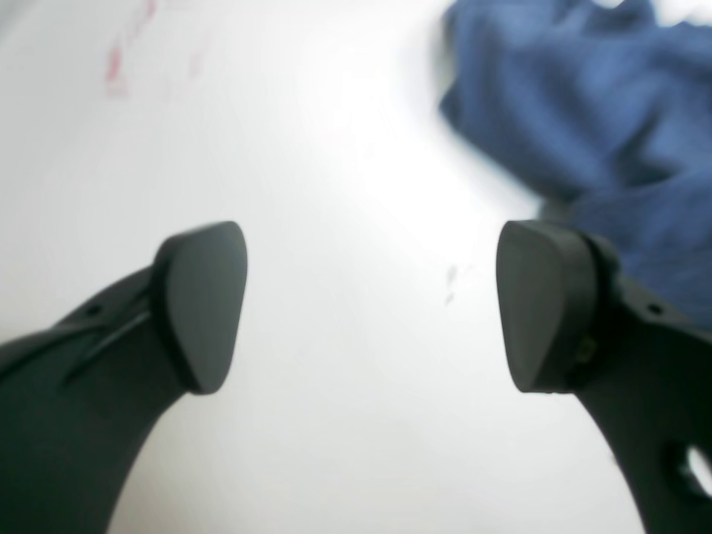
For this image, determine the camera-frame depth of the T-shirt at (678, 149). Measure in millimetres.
The depth is 217 millimetres.
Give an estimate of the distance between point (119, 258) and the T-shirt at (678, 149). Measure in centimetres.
Approximately 34.7 centimetres.
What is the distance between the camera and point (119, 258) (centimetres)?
Roughly 27.2 centimetres.
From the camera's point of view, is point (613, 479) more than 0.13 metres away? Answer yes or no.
Yes.
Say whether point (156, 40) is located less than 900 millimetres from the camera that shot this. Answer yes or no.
Yes.
